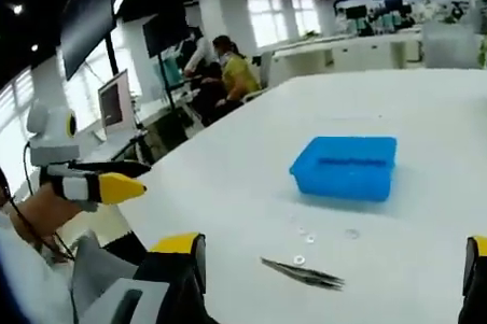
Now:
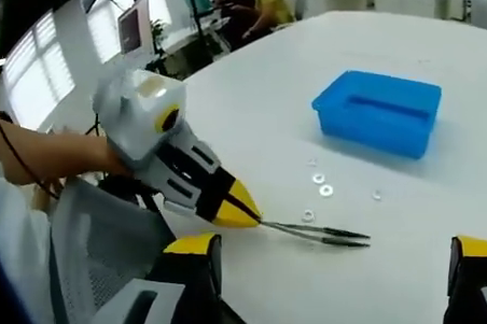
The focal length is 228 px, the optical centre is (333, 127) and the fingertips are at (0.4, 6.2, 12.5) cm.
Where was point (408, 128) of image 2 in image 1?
[372, 177]
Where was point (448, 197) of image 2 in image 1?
[414, 227]
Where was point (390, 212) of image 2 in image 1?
[366, 250]
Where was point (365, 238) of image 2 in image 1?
[341, 280]
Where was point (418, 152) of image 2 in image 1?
[383, 195]
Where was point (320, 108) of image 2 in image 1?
[296, 172]
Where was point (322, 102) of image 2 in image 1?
[297, 167]
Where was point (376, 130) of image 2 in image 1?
[345, 184]
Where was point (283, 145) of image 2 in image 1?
[267, 207]
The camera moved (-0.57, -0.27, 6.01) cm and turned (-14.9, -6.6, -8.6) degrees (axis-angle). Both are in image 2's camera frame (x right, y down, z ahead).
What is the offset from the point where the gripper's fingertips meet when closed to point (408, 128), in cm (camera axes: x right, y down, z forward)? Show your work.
In image 1: (372, 177)
Lens distortion: too large to triangulate
Depth by eye ~ 26.0 cm
Right of the camera ~ 8.9 cm
Down from the camera ~ 0.2 cm
Offset = (right, down, depth) - fingertips = (8.9, 0.2, 26.0) - (0.4, 6.2, 12.5) = (8.5, -6.0, 13.5) cm
Between the fingers? no
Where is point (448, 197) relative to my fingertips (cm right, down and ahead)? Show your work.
In image 1: (414, 227)
Lens distortion: too large to triangulate
Depth by eye ~ 23.4 cm
Right of the camera ~ 13.5 cm
Down from the camera ~ 8.3 cm
Offset = (right, down, depth) - fingertips = (13.5, 8.3, 23.4) - (0.4, 6.2, 12.5) = (13.1, 2.1, 10.9) cm
Between the fingers? no
